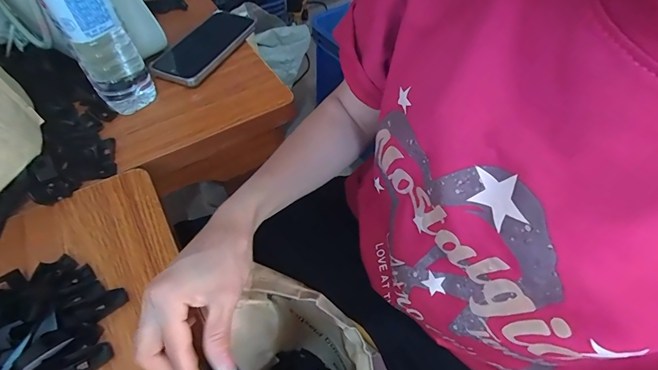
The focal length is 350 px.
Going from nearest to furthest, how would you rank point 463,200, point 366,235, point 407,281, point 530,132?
point 530,132, point 463,200, point 407,281, point 366,235

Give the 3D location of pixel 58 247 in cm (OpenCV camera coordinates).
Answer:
(-25.7, 5.9, 31.5)

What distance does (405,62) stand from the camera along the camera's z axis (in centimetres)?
23.9

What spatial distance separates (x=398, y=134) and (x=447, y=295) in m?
0.136

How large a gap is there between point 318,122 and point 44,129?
12.42 inches

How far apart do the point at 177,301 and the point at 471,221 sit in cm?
20.1

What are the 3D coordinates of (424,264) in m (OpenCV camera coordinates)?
(0.081, 0.068, 0.301)

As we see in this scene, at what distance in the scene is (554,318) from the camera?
208 millimetres

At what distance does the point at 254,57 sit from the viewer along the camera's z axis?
51.8 cm

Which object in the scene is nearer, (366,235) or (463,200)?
(463,200)

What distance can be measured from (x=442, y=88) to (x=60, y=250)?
358 mm

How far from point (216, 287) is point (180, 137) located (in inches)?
9.43

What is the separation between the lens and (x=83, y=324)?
0.271 m

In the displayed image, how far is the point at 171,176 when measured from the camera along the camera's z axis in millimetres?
433

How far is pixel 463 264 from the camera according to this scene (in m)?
0.262

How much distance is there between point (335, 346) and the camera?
0.525 m

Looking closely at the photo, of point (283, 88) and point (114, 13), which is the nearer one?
point (114, 13)

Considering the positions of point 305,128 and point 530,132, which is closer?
point 530,132

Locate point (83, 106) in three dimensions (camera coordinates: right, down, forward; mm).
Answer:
(-321, -102, 440)

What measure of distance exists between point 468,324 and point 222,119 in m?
0.346

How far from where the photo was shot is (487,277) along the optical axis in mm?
248

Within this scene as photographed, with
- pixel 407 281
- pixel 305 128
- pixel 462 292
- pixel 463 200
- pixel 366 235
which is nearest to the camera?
pixel 463 200

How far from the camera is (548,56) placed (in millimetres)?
163
